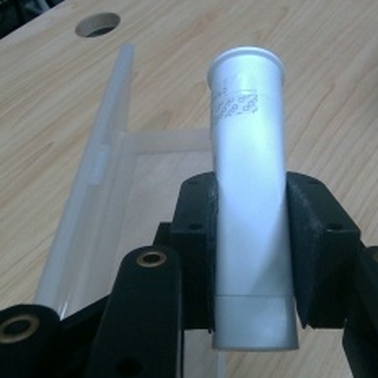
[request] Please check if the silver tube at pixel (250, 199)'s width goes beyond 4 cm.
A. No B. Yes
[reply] A
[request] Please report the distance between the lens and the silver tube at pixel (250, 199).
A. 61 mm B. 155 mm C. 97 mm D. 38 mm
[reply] C
